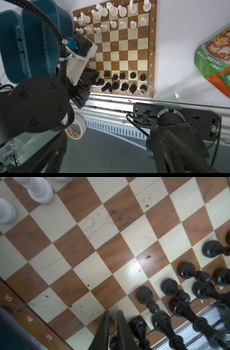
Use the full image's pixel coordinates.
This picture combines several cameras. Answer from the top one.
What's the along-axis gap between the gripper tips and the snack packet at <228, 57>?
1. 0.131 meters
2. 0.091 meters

1

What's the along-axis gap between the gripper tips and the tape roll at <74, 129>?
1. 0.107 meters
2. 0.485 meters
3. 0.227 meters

3

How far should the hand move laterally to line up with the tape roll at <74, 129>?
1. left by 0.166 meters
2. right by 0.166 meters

1

